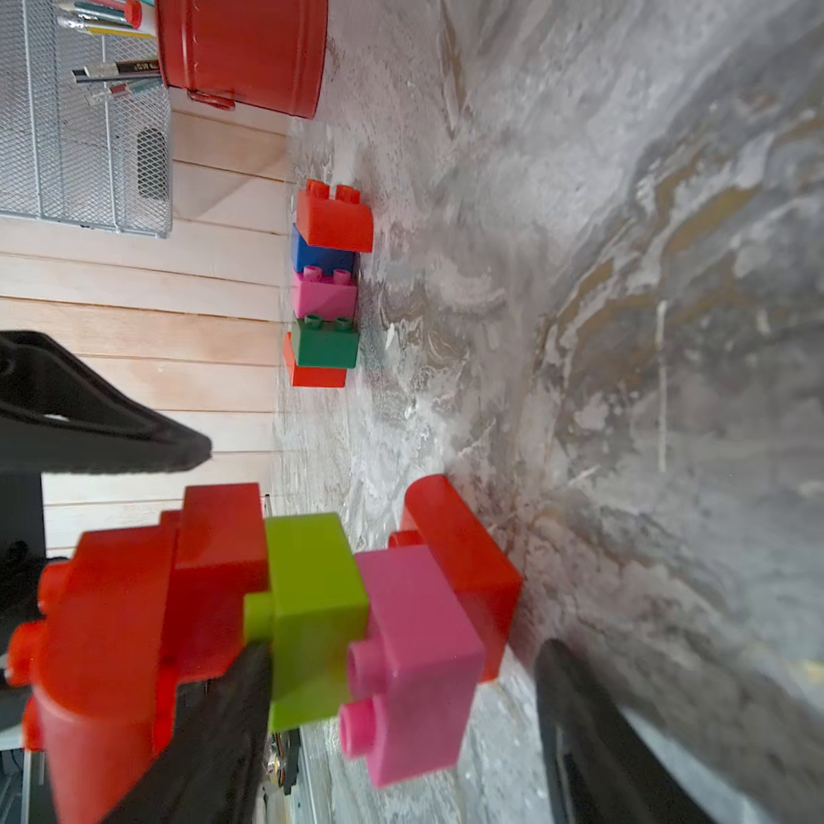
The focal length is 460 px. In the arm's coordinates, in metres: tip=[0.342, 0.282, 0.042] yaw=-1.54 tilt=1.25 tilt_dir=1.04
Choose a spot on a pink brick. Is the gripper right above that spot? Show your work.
Pink brick: at (416, 656)
Going straight down, the gripper lands at: (411, 669)
Offset right in the picture ≈ 0.008 m
Offset up in the picture ≈ 0.007 m
Picture right, in the arm's axes = (cos(yaw), sin(yaw)) = (cos(-1.54), sin(-1.54)) = (0.031, -1.000)
Picture up, in the arm's axes = (-sin(yaw), cos(yaw)) = (1.000, 0.031)
Move = offset right × picture right + offset up × picture up = 0.008 × (0.031, -1.000) + 0.007 × (1.000, 0.031) = (0.007, -0.008) m
Goal = tip + move = (0.342, 0.282) + (0.007, -0.008) = (0.349, 0.274) m
Length of the move = √(0.007² + (-0.008)²) = 0.011 m
Lined up (within 0.02 m)? 0.011 < 0.02, so yes
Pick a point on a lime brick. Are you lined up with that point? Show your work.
Lime brick: at (317, 606)
Going straight down, the gripper lands at: (411, 669)
Offset right in the picture ≈ -0.003 m
Offset up in the picture ≈ 0.013 m
Picture right, in the arm's axes = (cos(yaw), sin(yaw)) = (cos(-1.54), sin(-1.54)) = (0.031, -1.000)
Picture up, in the arm's axes = (-sin(yaw), cos(yaw)) = (1.000, 0.031)
Move = offset right × picture right + offset up × picture up = -0.003 × (0.031, -1.000) + 0.013 × (1.000, 0.031) = (0.013, 0.003) m
Goal = tip + move = (0.342, 0.282) + (0.013, 0.003) = (0.355, 0.285) m
Length of the move = √(0.013² + 0.003²) = 0.013 m
Lined up (within 0.02 m)? 0.013 < 0.02, so yes
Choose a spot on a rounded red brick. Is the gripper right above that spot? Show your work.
Rounded red brick: at (97, 642)
Going straight down, the gripper lands at: (411, 669)
Offset right in the picture ≈ -0.010 m
Offset up in the picture ≈ 0.009 m
Picture right, in the arm's axes = (cos(yaw), sin(yaw)) = (cos(-1.54), sin(-1.54)) = (0.031, -1.000)
Picture up, in the arm's axes = (-sin(yaw), cos(yaw)) = (1.000, 0.031)
Move = offset right × picture right + offset up × picture up = -0.010 × (0.031, -1.000) + 0.009 × (1.000, 0.031) = (0.009, 0.010) m
Goal = tip + move = (0.342, 0.282) + (0.009, 0.010) = (0.351, 0.292) m
Length of the move = √(0.009² + 0.010²) = 0.013 m
Lined up (within 0.02 m)? 0.013 < 0.02, so yes
